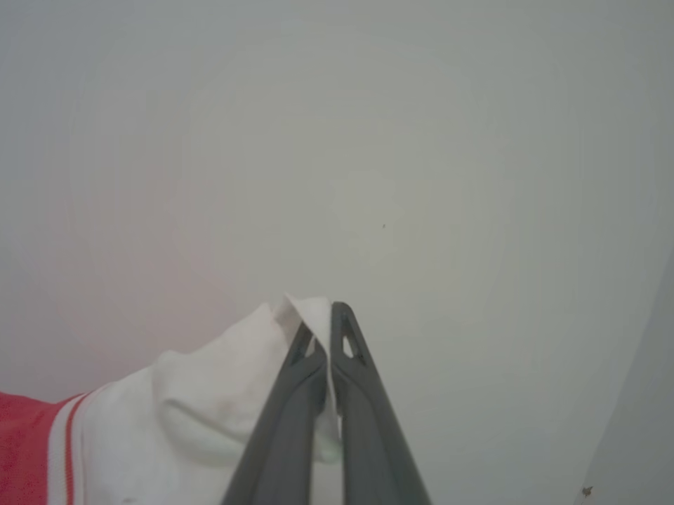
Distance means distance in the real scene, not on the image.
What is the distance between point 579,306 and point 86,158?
0.438m

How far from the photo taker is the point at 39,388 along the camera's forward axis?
0.973ft

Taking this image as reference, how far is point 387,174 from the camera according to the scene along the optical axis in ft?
0.976

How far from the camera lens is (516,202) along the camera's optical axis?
1.000 ft

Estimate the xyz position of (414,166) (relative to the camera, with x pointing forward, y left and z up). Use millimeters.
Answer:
(300, -66, 73)

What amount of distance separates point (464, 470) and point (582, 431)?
115 millimetres

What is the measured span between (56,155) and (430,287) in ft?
1.101

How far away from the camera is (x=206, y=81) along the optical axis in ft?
0.943

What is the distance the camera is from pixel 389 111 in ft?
0.984

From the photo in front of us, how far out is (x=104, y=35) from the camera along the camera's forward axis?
0.926 ft

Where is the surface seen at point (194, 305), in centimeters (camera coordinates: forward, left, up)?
(29.3, 12.1, -4.5)

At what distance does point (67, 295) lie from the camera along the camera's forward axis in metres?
0.289

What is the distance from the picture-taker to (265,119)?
29.2cm

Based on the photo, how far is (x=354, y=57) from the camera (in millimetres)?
299

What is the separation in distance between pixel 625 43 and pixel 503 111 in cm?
13.7

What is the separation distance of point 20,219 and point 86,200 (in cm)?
6.3

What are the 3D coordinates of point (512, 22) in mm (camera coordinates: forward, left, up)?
(311, -157, 206)

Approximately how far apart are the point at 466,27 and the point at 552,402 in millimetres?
338
